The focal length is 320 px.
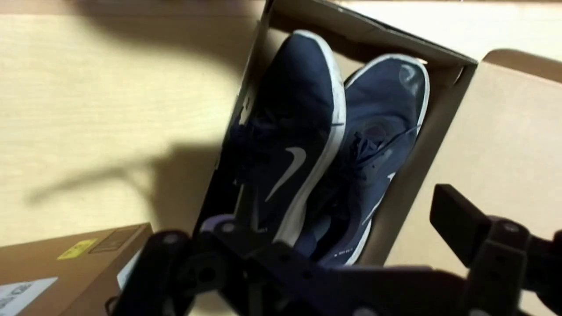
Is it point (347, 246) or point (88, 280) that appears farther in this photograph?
point (347, 246)

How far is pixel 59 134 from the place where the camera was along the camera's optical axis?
457 mm

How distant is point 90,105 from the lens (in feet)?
1.473

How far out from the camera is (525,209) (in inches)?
12.59

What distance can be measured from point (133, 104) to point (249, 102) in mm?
163

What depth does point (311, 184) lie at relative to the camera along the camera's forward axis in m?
0.375

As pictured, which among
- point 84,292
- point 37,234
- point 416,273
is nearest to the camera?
point 416,273

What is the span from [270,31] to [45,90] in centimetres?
32.1

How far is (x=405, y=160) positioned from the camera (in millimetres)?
414

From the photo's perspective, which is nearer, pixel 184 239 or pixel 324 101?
pixel 184 239

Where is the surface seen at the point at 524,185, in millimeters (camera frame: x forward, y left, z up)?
(319, -239, -26)

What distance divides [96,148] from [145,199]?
0.327ft

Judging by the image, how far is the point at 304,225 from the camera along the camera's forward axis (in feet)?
1.283

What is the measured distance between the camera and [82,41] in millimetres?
432

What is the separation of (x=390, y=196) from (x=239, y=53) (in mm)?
276

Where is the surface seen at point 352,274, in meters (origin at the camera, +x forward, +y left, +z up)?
(0.094, -0.020, -0.034)

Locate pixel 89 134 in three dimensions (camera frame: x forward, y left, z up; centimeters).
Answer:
(45.7, 27.4, 3.5)

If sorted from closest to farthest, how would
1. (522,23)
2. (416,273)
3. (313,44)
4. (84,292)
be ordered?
(416,273) → (84,292) → (313,44) → (522,23)

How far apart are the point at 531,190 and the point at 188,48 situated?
1.409ft

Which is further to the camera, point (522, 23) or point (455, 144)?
point (522, 23)

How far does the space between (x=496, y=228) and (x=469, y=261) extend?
0.077 feet

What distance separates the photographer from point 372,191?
368mm

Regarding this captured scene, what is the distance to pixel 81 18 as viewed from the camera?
42.7cm
